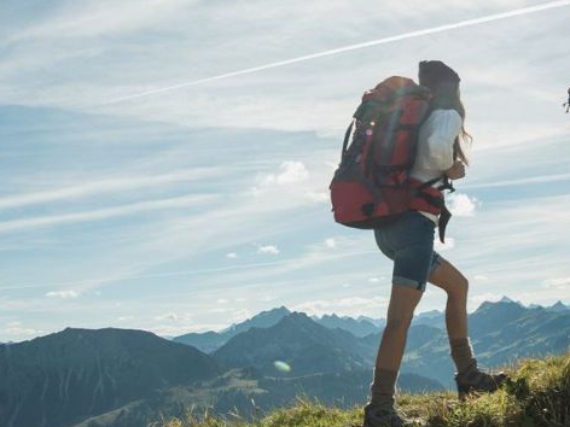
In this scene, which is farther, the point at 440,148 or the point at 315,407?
the point at 315,407

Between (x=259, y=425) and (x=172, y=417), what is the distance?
1.20m

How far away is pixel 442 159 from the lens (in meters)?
5.46

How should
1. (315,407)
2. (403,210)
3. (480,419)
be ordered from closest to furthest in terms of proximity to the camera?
(480,419), (403,210), (315,407)

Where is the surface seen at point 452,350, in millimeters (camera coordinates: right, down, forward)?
(1740, 1420, 6306)

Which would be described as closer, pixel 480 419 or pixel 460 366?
pixel 480 419

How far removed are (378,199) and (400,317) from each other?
1090 millimetres

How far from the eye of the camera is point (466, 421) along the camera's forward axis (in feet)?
15.7

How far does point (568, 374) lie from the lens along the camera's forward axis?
494 centimetres

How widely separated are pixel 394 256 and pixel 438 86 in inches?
66.6

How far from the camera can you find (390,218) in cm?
570

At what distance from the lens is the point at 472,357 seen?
20.2 ft

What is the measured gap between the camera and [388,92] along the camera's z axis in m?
5.88

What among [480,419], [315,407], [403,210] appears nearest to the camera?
[480,419]

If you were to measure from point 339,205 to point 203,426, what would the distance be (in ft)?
12.9

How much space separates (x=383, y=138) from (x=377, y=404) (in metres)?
2.49

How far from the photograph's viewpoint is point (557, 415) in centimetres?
453

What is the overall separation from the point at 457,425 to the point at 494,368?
3561 mm

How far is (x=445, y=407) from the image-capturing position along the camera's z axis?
5.25m

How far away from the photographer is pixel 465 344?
21.0ft

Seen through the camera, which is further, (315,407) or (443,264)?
(315,407)

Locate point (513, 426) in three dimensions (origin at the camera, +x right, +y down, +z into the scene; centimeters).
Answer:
(174, 161, 455)

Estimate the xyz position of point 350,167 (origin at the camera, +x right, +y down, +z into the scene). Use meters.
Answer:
(0.63, -0.44, 5.90)
